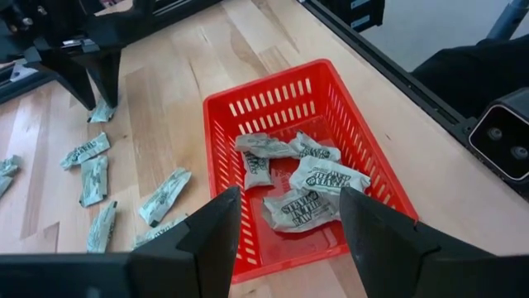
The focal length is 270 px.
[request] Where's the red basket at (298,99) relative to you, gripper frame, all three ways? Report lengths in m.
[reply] About 0.018 m to the right, 0.016 m up and 0.148 m forward.
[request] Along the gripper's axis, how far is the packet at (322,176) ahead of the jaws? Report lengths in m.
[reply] 0.086 m forward.
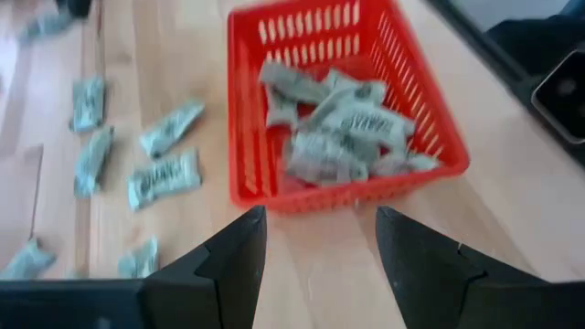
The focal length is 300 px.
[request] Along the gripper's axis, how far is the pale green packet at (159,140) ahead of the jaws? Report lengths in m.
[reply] 0.122 m forward.
